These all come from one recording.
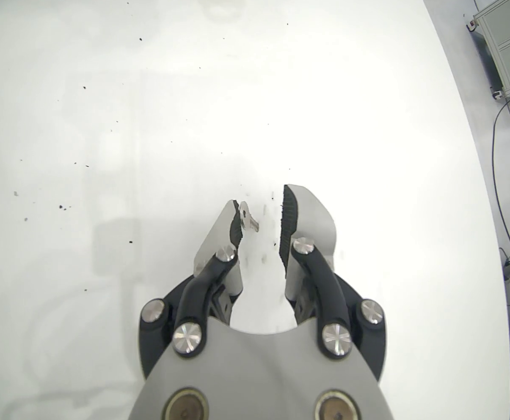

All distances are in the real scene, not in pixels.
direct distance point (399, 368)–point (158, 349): 24.4 cm
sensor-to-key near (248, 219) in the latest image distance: 15.8 cm
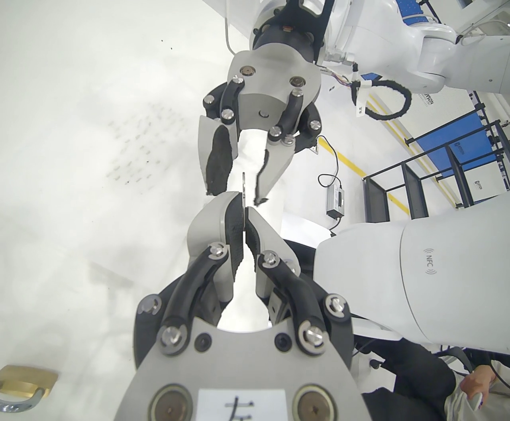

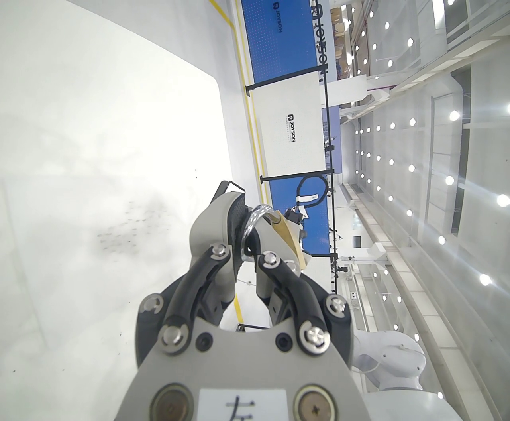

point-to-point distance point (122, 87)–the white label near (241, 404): 41.0 cm
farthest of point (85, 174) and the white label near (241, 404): point (85, 174)
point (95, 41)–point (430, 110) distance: 612.7 cm
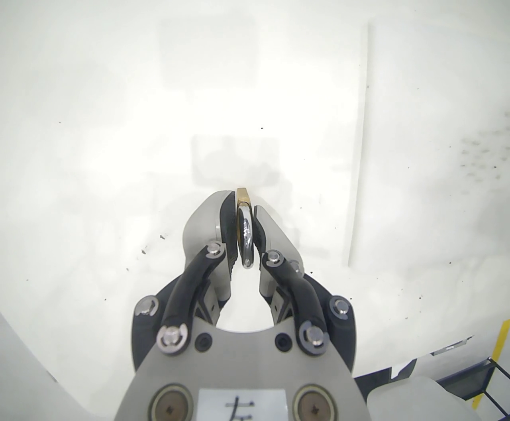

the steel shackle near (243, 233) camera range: 10.3 cm
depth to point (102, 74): 12.8 cm
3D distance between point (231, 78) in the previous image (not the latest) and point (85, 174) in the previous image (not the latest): 266.2 cm
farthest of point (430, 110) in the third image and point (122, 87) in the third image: point (430, 110) in the third image
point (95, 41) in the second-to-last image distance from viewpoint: 25.5 cm
